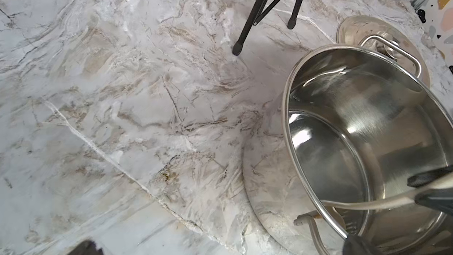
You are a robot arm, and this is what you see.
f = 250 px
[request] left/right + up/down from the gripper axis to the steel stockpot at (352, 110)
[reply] Right: 22.9 cm; down: 10.9 cm
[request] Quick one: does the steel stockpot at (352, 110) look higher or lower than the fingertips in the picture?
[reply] Higher
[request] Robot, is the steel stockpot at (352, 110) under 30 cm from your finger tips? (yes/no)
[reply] No
